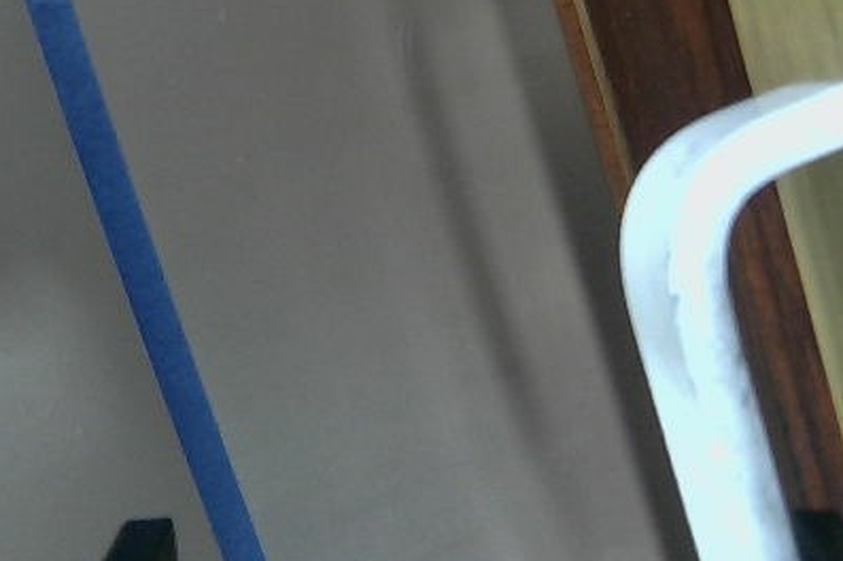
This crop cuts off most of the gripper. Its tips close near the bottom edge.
### How far does the white bent handle sit to either side of the jaws?
(A) right by 2.8 centimeters (B) left by 2.8 centimeters
A

### How much distance separates the camera from the white bent handle?
(A) 13.1 centimeters (B) 6.4 centimeters (C) 26.8 centimeters
A

### Am I supposed to move up or down in my camera frame to point at the white bent handle?
(A) up (B) down
A

